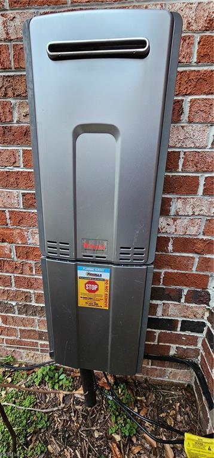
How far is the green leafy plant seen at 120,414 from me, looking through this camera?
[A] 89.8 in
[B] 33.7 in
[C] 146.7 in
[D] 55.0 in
D
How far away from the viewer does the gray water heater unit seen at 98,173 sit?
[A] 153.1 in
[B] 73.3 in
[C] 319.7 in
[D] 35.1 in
D
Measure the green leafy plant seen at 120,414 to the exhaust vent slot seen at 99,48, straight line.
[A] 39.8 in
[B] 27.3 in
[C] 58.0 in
C
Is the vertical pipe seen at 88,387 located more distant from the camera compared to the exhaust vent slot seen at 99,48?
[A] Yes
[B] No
A
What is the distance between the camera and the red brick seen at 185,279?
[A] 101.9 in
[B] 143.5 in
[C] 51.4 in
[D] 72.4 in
C
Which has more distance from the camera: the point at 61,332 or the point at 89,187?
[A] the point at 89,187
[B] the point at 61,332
B
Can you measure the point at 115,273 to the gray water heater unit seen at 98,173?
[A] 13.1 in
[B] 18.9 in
A
